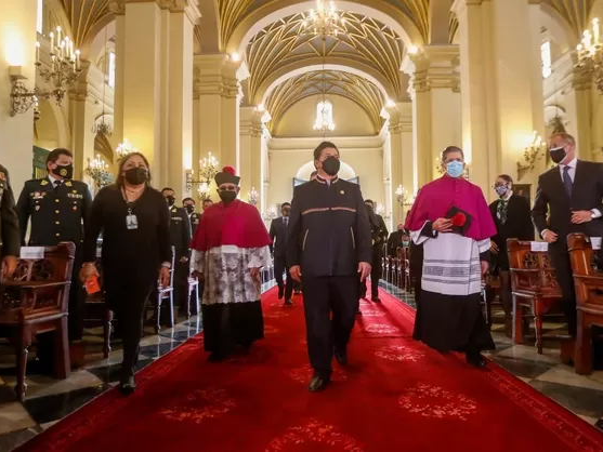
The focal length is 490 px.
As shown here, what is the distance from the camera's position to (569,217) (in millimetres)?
4455

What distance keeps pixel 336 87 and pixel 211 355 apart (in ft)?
100

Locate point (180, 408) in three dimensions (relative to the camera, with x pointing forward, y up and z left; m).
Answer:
(3.23, -1.19, 0.79)

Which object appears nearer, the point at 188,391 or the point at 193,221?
the point at 188,391

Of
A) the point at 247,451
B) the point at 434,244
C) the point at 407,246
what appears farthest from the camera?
the point at 407,246

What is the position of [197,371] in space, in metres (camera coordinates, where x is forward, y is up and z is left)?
(4.25, -1.25, 0.89)

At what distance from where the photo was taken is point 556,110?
1884 cm

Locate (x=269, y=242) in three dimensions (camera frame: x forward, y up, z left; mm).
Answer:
(4982, -169, 327)

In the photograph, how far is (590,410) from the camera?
3084 mm

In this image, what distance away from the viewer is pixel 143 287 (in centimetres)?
369

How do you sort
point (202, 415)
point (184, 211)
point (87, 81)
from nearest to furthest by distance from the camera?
1. point (202, 415)
2. point (184, 211)
3. point (87, 81)

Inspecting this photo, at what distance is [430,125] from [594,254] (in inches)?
524

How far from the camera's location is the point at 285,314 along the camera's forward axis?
7935mm

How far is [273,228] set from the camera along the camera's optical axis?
9347 millimetres

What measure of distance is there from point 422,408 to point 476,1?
1044cm

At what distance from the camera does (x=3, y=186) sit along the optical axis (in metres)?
3.39

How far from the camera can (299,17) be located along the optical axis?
75.3ft

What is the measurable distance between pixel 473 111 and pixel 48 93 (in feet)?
27.5

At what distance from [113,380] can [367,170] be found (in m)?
30.3

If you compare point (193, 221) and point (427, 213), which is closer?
point (427, 213)

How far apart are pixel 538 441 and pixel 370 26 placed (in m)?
23.4

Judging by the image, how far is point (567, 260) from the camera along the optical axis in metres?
4.32

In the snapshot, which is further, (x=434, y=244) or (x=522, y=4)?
(x=522, y=4)
